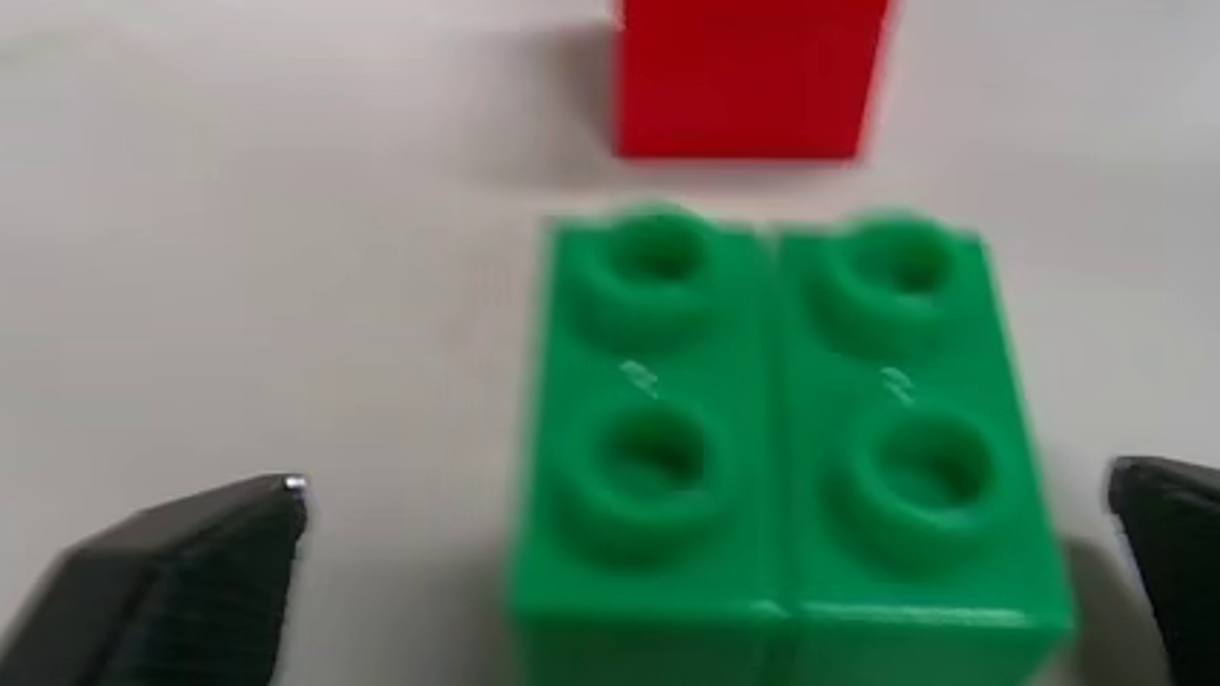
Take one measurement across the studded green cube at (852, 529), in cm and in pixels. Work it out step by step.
True size ≈ 3.2 cm
Endpoints: (523, 516), (1051, 537)
Size in the image = sqrt((1051 - 523)^2 + (537 - 516)^2) = 528 px
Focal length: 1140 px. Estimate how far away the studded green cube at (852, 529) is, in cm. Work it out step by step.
Depth = focal length * true size / size in the image = 1140 * 3.2 / 528 = 6.9 cm
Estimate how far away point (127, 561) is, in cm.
7.3
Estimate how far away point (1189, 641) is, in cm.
8.6
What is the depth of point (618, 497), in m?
0.065
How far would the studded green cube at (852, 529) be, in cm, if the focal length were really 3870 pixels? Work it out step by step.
Depth = focal length * true size / size in the image = 3870 * 3.2 / 528 = 23.5 cm
